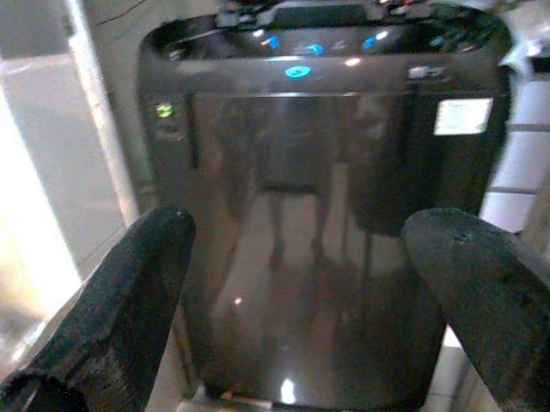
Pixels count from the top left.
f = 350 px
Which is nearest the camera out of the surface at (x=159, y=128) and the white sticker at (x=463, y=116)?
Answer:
white sticker at (x=463, y=116)
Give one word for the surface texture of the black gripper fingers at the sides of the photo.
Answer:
Rough
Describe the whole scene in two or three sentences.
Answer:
A large, dark, shiny appliance with rounded corners, resembling a top-loading washing machine, stands in the middle of the view. Two black gripper fingers reach in from the left and right in front of it. Bright light comes in on the left, and pale surfaces are visible behind the appliance on the right.
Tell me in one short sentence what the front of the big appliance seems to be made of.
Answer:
It seems to be made of smooth, glossy metal or plastic.
